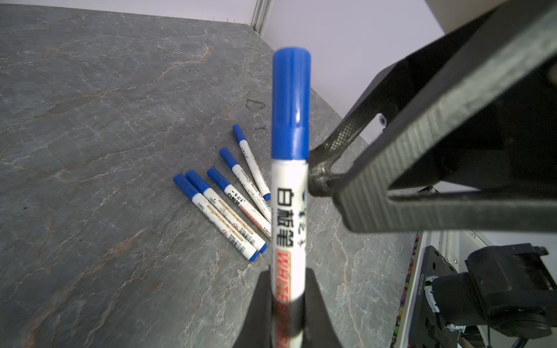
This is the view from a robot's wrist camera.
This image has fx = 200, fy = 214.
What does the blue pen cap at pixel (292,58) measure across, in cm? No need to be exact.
Roughly 1 cm.
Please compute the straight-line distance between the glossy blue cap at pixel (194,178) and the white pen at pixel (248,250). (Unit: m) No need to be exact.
Somewhere around 0.11 m.
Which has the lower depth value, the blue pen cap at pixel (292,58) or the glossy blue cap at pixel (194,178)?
Should be the blue pen cap.
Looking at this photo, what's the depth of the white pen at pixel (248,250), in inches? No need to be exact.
Maybe 9 in.
